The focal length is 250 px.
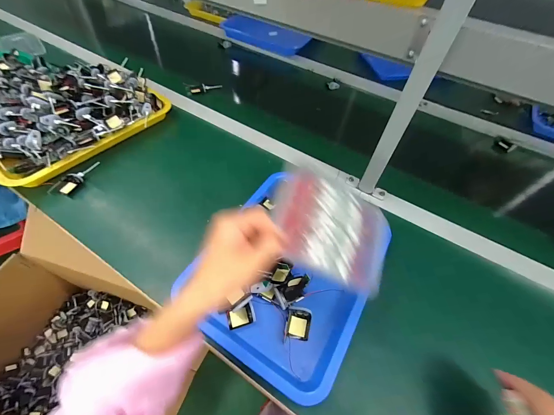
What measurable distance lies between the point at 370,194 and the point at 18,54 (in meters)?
1.03

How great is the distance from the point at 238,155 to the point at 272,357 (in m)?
0.38

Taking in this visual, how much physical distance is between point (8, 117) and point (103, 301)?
65.3 centimetres

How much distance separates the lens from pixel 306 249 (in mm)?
277

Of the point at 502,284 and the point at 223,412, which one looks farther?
the point at 223,412

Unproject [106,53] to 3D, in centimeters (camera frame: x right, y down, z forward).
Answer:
(-101.4, -91.9, 150.4)

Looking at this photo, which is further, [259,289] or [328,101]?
[328,101]

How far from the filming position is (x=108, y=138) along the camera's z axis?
1.826 ft

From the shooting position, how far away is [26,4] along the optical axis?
4.308 ft

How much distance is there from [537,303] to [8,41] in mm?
1534

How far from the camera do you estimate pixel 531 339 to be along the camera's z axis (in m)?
0.43

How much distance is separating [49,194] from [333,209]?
1.758 feet

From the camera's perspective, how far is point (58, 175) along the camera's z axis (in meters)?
0.52

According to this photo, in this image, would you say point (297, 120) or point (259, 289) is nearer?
point (259, 289)

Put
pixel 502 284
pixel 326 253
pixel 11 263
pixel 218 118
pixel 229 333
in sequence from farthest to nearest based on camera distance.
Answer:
pixel 11 263 > pixel 218 118 > pixel 502 284 > pixel 229 333 > pixel 326 253

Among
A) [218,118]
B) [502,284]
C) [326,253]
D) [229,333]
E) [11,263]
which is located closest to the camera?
[326,253]

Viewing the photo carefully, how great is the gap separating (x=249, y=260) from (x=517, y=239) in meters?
0.67

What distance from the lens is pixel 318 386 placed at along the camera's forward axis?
33.2 centimetres

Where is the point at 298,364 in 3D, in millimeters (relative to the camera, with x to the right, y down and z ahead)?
(30, 223, 358)

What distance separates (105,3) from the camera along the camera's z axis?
4.438ft

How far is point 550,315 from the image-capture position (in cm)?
42.4

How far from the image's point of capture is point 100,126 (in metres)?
0.55

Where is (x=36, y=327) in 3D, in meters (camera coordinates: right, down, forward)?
(-0.821, 0.410, 0.861)
